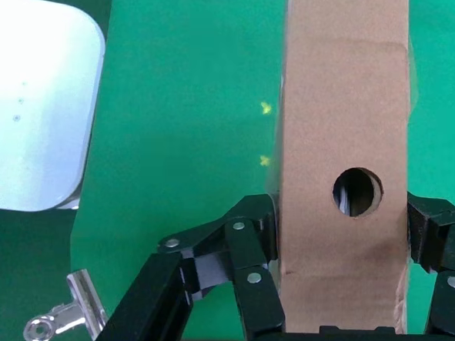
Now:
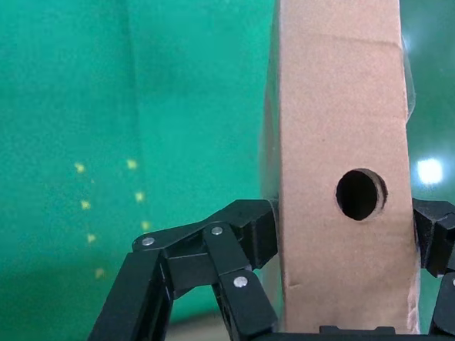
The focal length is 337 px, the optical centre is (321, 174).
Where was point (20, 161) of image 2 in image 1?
[186, 88]
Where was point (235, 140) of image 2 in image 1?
out of view
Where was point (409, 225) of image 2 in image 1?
moved
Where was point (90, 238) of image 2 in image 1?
hidden
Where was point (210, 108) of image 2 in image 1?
[438, 52]
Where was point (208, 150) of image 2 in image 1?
[423, 117]
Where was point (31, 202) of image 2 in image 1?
[191, 148]
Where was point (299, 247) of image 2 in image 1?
moved
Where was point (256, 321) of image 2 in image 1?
on the gripper
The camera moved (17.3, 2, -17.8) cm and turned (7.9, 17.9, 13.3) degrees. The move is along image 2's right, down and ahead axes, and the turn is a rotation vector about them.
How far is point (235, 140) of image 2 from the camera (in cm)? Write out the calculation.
In image 1: out of view, so can't triangulate
Estimated depth ≈ 57.9 cm
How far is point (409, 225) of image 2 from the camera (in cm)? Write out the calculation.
In image 1: it moved, so can't triangulate
Estimated depth ≈ 12.7 cm
